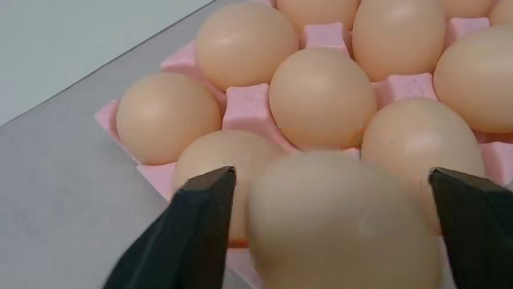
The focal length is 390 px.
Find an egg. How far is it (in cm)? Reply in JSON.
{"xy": [345, 256], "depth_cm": 8.9}
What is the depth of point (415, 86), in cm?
14.2
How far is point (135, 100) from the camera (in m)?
0.13
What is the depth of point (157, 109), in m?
0.13
